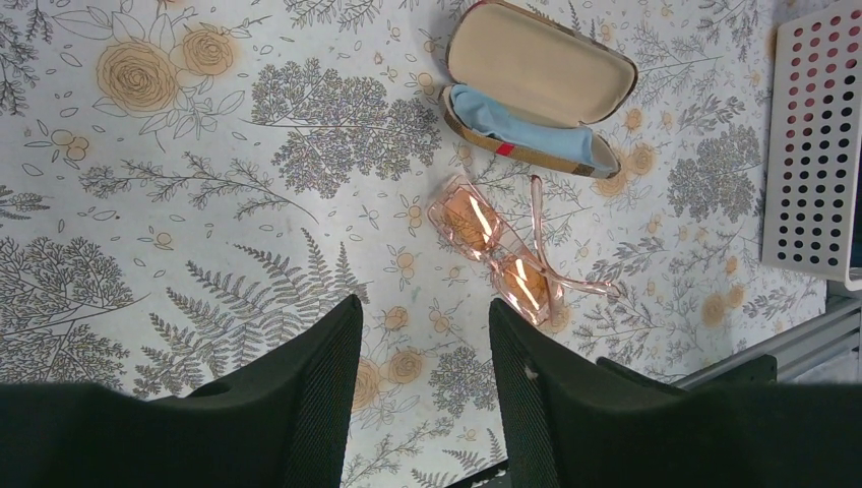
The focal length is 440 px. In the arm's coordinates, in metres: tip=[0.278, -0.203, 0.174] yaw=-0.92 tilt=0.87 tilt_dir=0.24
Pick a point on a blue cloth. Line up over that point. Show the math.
Blue cloth: pixel (566, 142)
Spot straight below the gripper: (326, 254)
Error right in the image ≈ 0.180 m
Error up in the image ≈ 0.083 m
Image right, in the arm's axes = (cos(yaw), sin(yaw)) = (cos(-0.92), sin(-0.92)) = (0.606, -0.796)
Image up, in the arm's axes = (-sin(yaw), cos(yaw)) = (0.796, 0.606)
Move = error right · image right + error up · image up = 0.180 · (0.606, -0.796) + 0.083 · (0.796, 0.606) = (0.175, -0.093) m
New position = tip + move = (0.278, -0.203) + (0.175, -0.093) = (0.453, -0.296) m
Length of the move = √(0.175² + (-0.093)²) = 0.198 m
Lined up to begin with (within 0.02 m)? 0.198 ≥ 0.02, so no
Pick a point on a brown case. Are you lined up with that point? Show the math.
Brown case: pixel (558, 78)
Spot straight below the gripper: (326, 254)
Error right in the image ≈ 0.180 m
Error up in the image ≈ 0.134 m
Image right, in the arm's axes = (cos(yaw), sin(yaw)) = (cos(-0.92), sin(-0.92)) = (0.606, -0.796)
Image up, in the arm's axes = (-sin(yaw), cos(yaw)) = (0.796, 0.606)
Move = error right · image right + error up · image up = 0.180 · (0.606, -0.796) + 0.134 · (0.796, 0.606) = (0.216, -0.062) m
New position = tip + move = (0.278, -0.203) + (0.216, -0.062) = (0.494, -0.265) m
Length of the move = √(0.216² + (-0.062)²) = 0.225 m
Lined up (within 0.02 m)? 0.225 ≥ 0.02, so no
